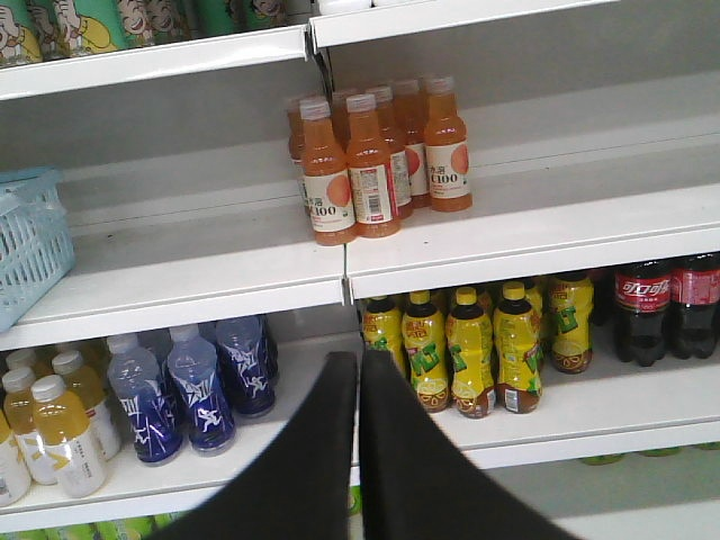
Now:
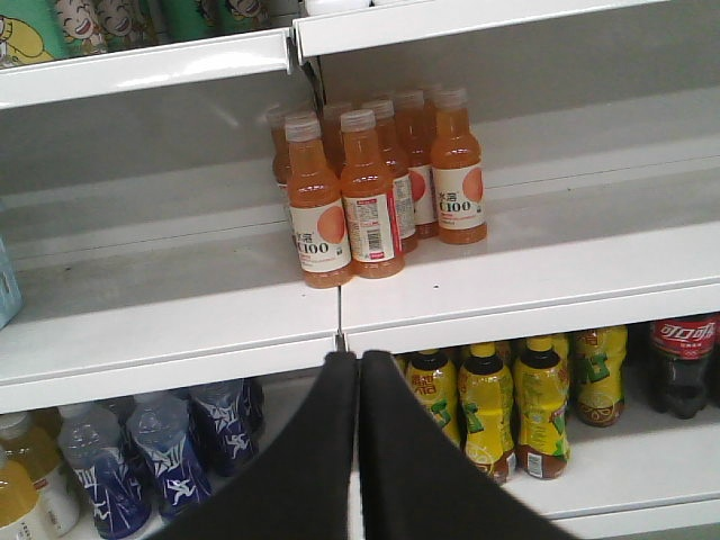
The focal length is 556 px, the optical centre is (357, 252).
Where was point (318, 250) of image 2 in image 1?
[327, 212]
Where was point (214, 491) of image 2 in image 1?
[236, 424]
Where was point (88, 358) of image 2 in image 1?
[137, 297]
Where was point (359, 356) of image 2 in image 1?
[361, 295]
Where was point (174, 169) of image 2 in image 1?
[202, 148]
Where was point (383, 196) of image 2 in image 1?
[382, 166]
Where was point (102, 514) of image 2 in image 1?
[143, 439]
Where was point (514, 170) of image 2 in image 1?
[500, 151]
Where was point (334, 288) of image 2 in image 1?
[340, 245]
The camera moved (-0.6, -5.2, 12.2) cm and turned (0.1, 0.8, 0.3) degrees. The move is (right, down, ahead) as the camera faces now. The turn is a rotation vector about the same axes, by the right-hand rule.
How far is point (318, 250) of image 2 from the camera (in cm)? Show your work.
Match in image 1: (327, 212)
Lens distortion: small
Corrected for the turn = (327, 212) rotated by (-0.1, -0.8, -0.3) degrees = (319, 213)
Disparity in y = 213 - 250 = -37 px
Pixels from centre = 213 - 252 = -39 px
Depth = (focal length · move down - pixels from centre · move ahead) / disparity = (556 · (-5.2) - (-39) · 12.2) / (-37) = (-2891.2 - (-475.8)) / (-37) = -2415.4 / (-37) = 65.3 cm
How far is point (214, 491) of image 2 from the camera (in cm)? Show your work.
Match in image 1: (236, 424)
Lens distortion: small
Corrected for the turn = (236, 424) rotated by (-0.1, -0.8, -0.3) degrees = (229, 426)
Disparity in y = 426 - 491 = -65 px
Pixels from centre = 426 - 252 = 174 px
Depth = (focal length · move down - pixels from centre · move ahead) / disparity = (556 · (-5.2) - 174 · 12.2) / (-65) = (-2891.2 - 2122.8) / (-65) = -5014 / (-65) = 77.1 cm
